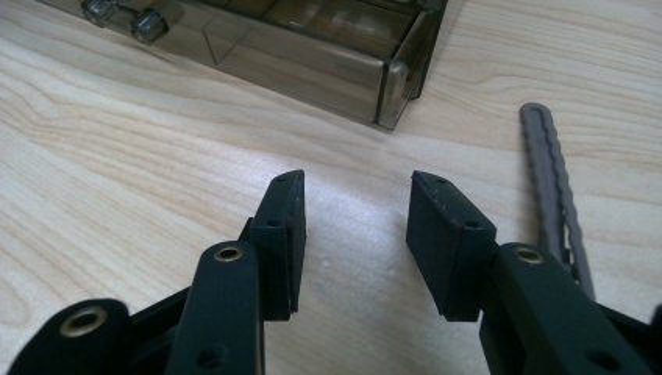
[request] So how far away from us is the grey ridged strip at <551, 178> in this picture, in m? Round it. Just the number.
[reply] 0.11
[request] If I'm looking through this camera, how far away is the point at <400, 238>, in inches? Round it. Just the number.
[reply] 4
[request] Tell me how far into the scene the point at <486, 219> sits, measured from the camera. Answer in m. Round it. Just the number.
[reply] 0.07
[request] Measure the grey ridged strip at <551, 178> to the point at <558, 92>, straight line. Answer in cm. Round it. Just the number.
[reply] 5
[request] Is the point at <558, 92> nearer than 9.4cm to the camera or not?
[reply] no
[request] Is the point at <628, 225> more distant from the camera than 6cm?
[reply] yes
